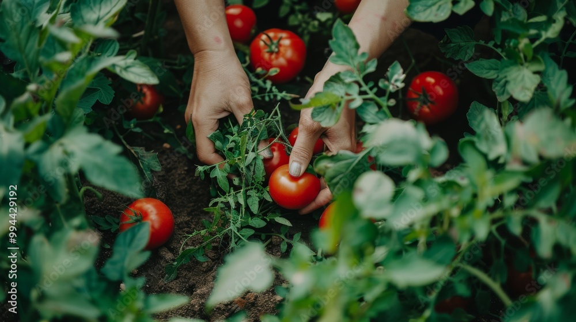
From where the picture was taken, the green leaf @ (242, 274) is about 16.7 inches away.
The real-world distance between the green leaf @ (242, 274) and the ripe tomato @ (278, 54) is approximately 15.6 inches.
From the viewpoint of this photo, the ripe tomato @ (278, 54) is 29.7 inches away.
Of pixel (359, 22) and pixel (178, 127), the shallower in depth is pixel (359, 22).
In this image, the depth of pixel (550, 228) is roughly 16.4 inches.
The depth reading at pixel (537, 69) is 20.1 inches.
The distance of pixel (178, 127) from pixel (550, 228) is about 19.3 inches.
